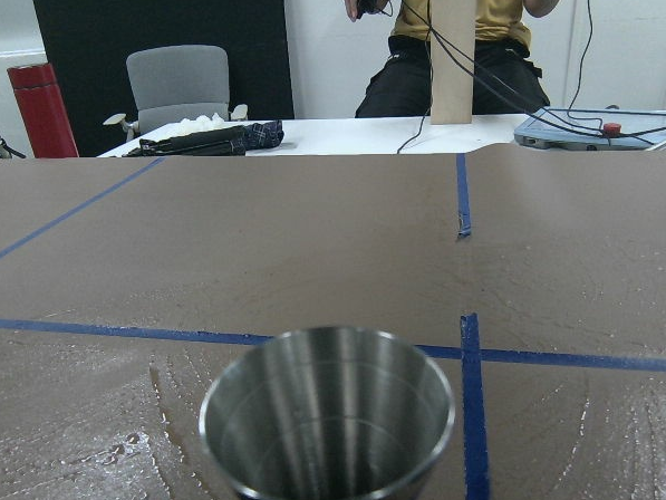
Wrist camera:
What's the depth of the spot at pixel (x=99, y=396) in this frame?
=> I'd say 28.1 cm.
What's the distance between the spot at pixel (x=37, y=333) and the spot at pixel (x=652, y=395)?
=> 36.4 cm or so.
The spot at pixel (x=348, y=185) vs the spot at pixel (x=77, y=316): is the first one farther from the camera?
=> yep
how far away is the spot at pixel (x=649, y=192) from the camera in this shot
=> About 48.4 cm from the camera.
